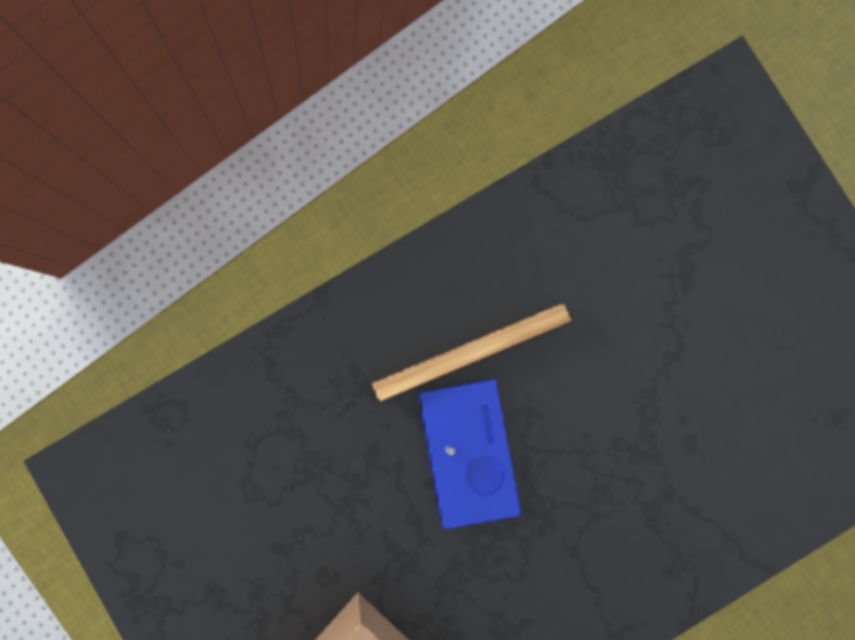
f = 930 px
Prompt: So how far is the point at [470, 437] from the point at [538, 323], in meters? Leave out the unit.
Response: 0.102

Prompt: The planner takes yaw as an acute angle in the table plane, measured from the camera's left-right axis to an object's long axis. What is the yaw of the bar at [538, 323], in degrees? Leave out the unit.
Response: 23

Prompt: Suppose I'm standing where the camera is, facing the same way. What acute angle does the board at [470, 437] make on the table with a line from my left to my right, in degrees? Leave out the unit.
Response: 80

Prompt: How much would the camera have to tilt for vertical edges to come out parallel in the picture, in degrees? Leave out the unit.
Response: 84

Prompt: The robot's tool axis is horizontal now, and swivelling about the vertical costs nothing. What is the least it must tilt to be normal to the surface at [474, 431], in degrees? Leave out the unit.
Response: 89

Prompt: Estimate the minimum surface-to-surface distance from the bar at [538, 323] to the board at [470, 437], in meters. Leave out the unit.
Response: 0.007

